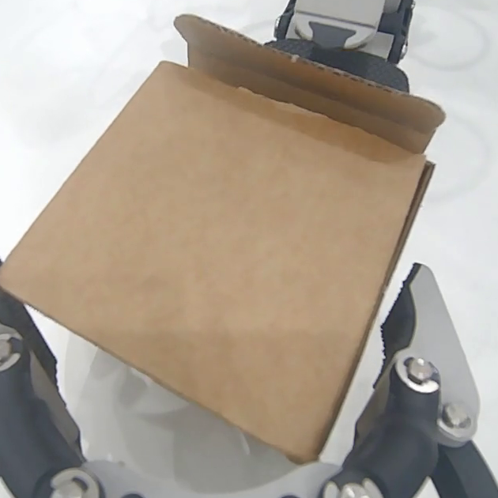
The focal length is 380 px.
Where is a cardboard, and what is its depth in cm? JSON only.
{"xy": [225, 239], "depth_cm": 9.3}
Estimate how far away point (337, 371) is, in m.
0.08
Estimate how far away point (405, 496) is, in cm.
6.2
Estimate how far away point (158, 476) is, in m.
0.14
